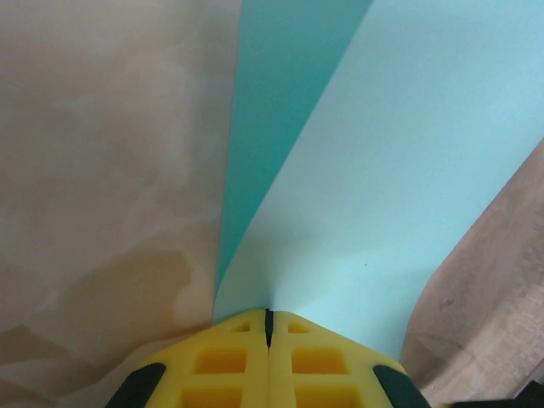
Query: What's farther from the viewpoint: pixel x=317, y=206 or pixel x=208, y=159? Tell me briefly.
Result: Pixel x=317, y=206 is the farther one.
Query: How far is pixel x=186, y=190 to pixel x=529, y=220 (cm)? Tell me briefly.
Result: Best guess: 22.5 centimeters.
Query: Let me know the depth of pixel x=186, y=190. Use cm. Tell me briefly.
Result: I'd estimate 6.9 centimeters.
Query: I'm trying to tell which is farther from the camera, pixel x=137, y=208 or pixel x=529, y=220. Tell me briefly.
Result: Pixel x=529, y=220, by depth.
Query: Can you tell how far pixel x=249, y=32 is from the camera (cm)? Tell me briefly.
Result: Estimated at 6.6 centimeters.
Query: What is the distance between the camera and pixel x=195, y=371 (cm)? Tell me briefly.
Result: Roughly 6.6 centimeters.
